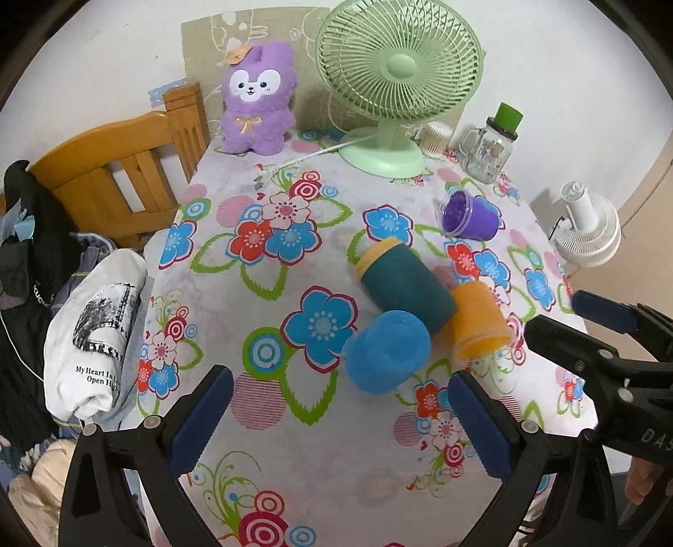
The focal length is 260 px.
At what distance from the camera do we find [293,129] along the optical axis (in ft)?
1.55

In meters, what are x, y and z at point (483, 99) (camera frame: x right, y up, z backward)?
(0.335, 0.450, -0.401)

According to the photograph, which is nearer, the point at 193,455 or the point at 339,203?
the point at 193,455

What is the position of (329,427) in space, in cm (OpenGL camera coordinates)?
(-0.9, -13.2, -22.9)

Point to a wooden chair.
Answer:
(125, 168)

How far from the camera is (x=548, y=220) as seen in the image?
78.7cm

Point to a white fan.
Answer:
(589, 227)

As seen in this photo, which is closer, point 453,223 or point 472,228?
point 472,228

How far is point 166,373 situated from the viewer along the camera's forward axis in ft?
0.75

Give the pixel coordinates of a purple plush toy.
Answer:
(256, 98)

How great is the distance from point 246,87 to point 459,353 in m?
0.51

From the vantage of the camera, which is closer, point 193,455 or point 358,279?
point 193,455

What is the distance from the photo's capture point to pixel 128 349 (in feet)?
1.13

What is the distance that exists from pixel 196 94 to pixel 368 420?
1.920ft

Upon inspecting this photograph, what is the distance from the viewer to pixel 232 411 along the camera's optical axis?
0.22 meters

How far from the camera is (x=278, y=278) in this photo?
0.30 meters

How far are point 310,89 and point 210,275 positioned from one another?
1.347 feet

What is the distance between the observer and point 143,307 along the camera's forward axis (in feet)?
1.36

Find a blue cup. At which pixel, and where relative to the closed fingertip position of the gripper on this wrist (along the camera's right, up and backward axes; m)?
(385, 351), offset (0.036, -0.009, -0.060)

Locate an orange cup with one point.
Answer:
(480, 322)

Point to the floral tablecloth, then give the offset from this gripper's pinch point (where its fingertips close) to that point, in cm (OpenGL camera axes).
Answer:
[261,420], offset (-7.6, -9.1, -9.3)

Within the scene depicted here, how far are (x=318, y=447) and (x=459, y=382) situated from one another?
0.18 meters

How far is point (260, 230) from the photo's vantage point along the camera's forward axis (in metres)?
0.33
